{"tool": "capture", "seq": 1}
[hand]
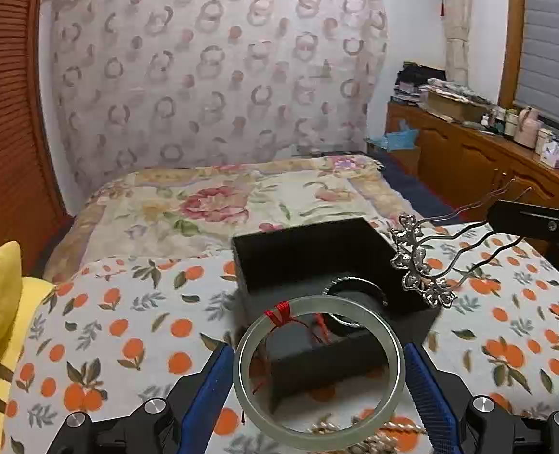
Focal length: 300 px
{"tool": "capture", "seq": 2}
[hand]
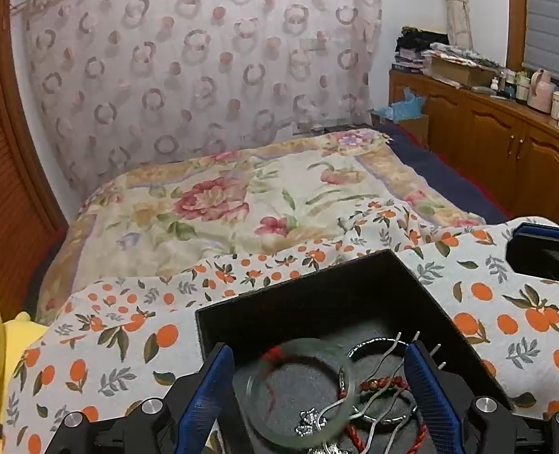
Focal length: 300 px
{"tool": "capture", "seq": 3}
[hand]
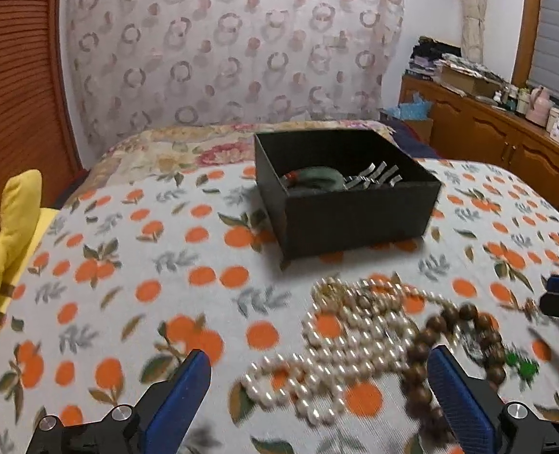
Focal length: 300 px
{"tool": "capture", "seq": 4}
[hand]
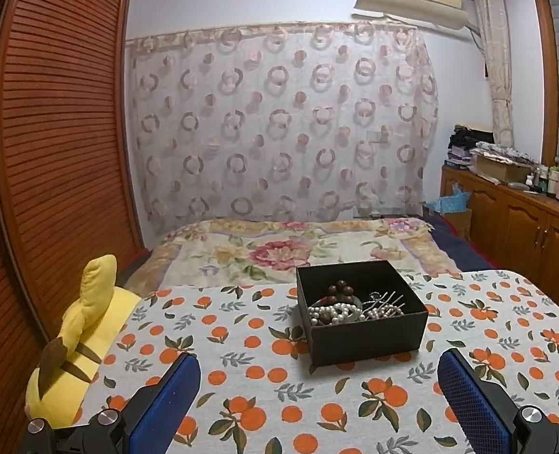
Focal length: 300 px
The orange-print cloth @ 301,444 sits 20cm from the camera.
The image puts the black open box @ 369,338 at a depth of 28cm.
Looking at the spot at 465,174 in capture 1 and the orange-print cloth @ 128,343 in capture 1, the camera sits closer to the orange-print cloth @ 128,343 in capture 1.
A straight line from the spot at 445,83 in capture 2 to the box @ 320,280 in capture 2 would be 178cm long.
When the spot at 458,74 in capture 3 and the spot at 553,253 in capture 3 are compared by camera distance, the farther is the spot at 458,74 in capture 3.
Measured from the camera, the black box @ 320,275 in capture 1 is 29cm away.
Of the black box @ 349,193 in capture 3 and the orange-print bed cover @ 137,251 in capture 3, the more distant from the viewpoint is the orange-print bed cover.
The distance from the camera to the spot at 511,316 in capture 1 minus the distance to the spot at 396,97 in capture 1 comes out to -180cm.
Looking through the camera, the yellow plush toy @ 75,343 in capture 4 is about 41cm away.
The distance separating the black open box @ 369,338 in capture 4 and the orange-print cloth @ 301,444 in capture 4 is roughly 13cm.
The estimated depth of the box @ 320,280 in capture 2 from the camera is 18cm.
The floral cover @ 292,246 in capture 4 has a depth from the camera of 130cm.
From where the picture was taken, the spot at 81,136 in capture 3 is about 177cm away.
